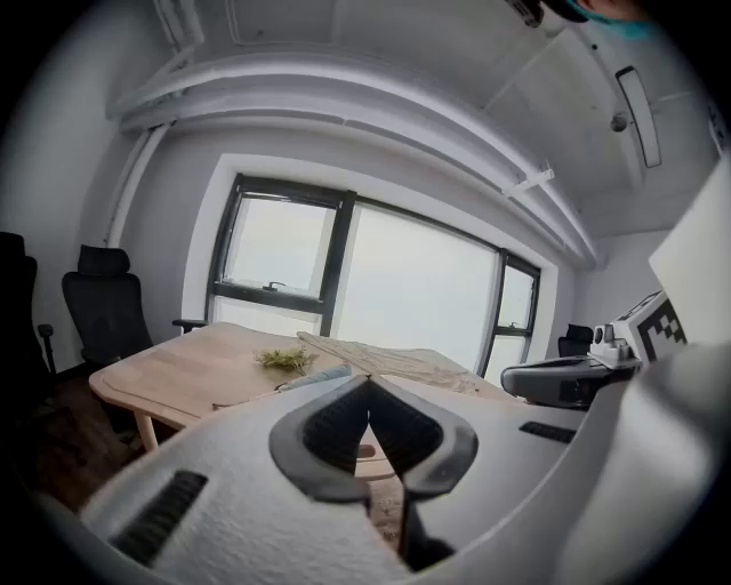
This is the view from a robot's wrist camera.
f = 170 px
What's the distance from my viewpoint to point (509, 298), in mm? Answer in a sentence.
In this image, the depth of point (509, 298) is roughly 1684 mm.
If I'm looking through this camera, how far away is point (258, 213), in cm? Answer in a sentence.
The camera is separated from point (258, 213) by 115.2 cm.
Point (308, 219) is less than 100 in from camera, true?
Yes.
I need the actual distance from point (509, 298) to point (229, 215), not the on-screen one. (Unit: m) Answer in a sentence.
The Euclidean distance from point (509, 298) to point (229, 215) measures 2.898 m.
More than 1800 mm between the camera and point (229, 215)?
No.
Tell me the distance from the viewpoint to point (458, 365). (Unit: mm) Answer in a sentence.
Seen from the camera, point (458, 365) lies at a depth of 840 mm.
